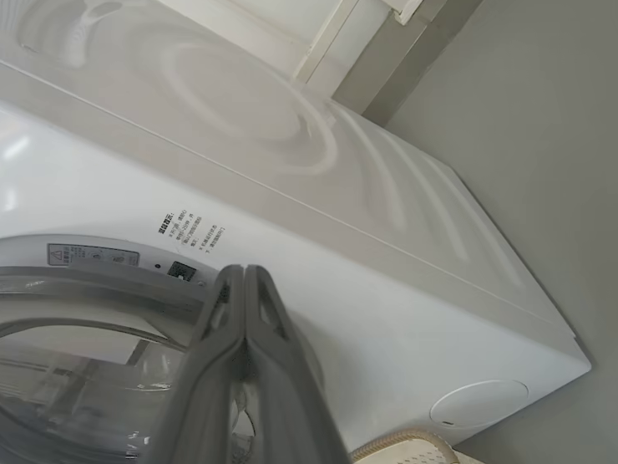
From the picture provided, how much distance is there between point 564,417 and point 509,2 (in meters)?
0.742

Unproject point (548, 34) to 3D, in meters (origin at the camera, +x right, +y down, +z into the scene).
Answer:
(0.391, -0.326, 0.731)

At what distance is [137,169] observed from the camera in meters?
0.268

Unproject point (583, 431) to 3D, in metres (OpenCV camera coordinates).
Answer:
(0.280, 0.205, 0.481)

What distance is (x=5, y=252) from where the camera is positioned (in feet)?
0.937

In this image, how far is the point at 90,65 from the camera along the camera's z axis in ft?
1.102

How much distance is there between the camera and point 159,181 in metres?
0.274

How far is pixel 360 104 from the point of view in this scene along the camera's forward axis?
1033 millimetres

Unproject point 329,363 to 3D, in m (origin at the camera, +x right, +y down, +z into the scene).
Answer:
(0.018, 0.124, 0.408)

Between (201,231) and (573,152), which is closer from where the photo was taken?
(201,231)

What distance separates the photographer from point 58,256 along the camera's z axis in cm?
28.9

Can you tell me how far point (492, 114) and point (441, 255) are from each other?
430 millimetres

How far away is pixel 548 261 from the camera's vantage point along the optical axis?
586 millimetres

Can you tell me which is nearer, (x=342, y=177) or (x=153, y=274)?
(x=153, y=274)

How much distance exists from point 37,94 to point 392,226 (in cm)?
34.5

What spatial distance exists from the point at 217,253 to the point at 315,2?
34.16 inches

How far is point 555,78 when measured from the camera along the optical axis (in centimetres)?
68.5

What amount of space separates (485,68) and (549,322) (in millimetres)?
534

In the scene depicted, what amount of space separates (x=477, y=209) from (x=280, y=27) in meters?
0.641

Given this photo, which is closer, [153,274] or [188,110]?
[153,274]

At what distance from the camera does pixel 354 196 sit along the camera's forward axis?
453mm

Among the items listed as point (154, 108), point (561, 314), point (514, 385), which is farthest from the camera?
point (561, 314)

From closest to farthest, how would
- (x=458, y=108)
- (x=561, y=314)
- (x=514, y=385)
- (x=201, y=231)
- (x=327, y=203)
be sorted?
(x=201, y=231) → (x=327, y=203) → (x=514, y=385) → (x=561, y=314) → (x=458, y=108)
